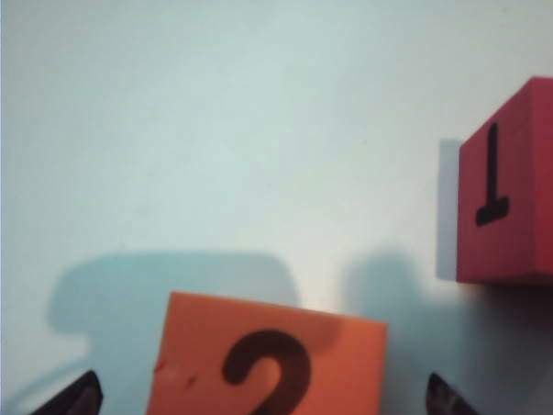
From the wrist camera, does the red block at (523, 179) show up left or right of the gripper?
right
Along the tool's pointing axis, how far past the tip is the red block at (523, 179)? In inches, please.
1.4 in
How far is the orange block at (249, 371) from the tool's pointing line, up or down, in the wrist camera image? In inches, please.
up by 0.2 in
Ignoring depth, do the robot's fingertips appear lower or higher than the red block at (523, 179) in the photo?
lower
